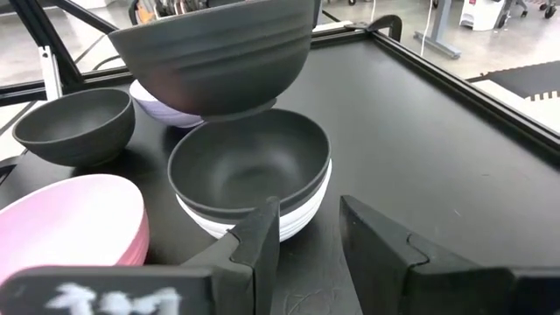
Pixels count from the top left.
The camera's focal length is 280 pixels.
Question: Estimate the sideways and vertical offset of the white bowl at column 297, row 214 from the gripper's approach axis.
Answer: Right 0.3 cm and down 6.5 cm

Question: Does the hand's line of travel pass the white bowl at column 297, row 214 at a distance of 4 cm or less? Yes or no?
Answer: No

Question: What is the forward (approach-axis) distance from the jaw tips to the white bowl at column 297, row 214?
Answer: 10.1 cm

